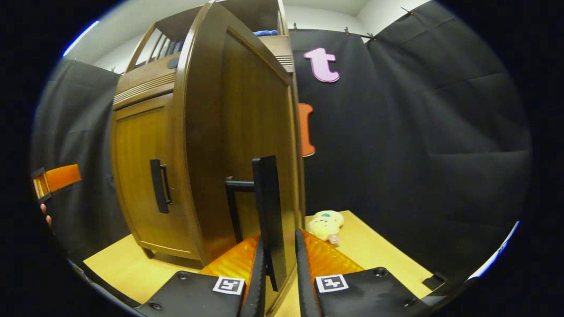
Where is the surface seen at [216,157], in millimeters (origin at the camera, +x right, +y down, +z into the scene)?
(-60, -1, 147)

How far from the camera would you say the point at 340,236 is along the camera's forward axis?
24.47 inches

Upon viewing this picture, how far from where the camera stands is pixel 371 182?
89.3 centimetres

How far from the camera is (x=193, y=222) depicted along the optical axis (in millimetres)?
119

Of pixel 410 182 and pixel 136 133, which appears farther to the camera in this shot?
pixel 410 182

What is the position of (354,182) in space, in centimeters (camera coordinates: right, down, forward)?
(41.1, 15.7, 89.9)

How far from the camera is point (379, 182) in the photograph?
2.918 ft

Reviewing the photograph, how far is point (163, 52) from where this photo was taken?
51.3 centimetres

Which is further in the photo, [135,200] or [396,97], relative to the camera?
[396,97]

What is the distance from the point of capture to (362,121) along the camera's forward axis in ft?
2.901

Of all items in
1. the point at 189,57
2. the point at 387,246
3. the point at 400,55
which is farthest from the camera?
the point at 400,55

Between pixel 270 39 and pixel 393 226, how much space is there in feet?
4.108

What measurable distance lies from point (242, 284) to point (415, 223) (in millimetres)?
1182

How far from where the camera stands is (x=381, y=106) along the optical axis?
2.880 feet

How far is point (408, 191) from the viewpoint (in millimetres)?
830

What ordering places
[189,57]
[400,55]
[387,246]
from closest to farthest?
[189,57]
[387,246]
[400,55]

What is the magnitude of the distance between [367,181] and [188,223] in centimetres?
97.0

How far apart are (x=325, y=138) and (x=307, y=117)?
0.543 ft

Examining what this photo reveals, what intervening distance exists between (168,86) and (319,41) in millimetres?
1028

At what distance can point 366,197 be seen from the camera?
2.942ft

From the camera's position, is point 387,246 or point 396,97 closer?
point 387,246

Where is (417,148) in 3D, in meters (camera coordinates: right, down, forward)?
(0.806, -0.070, 0.776)

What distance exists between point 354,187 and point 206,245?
0.920 meters
